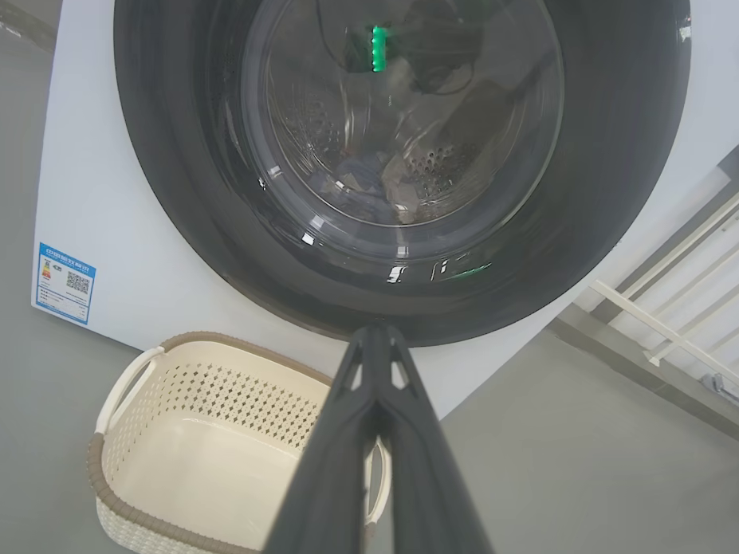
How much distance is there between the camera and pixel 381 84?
36.9 centimetres

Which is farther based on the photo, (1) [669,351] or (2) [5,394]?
(1) [669,351]

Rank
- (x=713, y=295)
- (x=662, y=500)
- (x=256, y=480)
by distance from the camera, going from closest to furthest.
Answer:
(x=256, y=480) < (x=662, y=500) < (x=713, y=295)

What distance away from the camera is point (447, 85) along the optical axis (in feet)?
1.19

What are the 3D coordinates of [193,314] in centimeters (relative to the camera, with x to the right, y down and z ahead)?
(-22.3, 4.9, 50.4)

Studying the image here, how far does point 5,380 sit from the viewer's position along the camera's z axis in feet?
1.49

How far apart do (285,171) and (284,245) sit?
7.9 centimetres

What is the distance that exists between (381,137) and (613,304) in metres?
1.72

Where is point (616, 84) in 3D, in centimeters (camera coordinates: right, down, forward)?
(20.6, -16.0, 31.4)

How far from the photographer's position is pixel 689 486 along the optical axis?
3.706 ft

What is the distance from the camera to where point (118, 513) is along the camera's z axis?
12.00 inches

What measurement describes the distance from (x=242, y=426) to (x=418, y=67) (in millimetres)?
503

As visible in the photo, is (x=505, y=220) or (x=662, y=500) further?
(x=662, y=500)

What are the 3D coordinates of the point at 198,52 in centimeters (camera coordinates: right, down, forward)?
(-14.0, -18.6, 33.1)

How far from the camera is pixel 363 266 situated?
44.3 centimetres

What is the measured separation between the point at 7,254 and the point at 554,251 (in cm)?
74.1

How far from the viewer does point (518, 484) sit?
0.76m

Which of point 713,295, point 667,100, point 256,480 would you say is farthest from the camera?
point 713,295

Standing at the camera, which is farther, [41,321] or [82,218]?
[41,321]

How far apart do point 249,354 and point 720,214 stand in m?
1.73

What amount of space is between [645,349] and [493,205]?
1.79 meters

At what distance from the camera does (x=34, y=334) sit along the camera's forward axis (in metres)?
0.51

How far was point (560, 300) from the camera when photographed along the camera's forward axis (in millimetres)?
462
